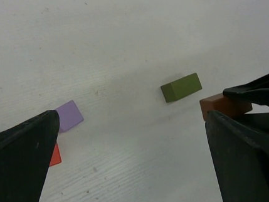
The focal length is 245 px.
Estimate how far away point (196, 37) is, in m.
0.48
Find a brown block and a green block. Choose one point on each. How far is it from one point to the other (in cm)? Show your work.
Brown block: pixel (224, 106), depth ~ 33.4 cm
Green block: pixel (181, 88), depth ~ 40.2 cm
Offset across the image ~ 5.4 cm
Depth offset = 40.2 - 33.4 = 6.8 cm
Straight-line distance = sqrt(offset across the image**2 + depth offset**2) = sqrt(5.4**2 + 6.8**2) = 8.7 cm
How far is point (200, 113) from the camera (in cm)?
45.0
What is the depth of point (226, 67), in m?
0.51
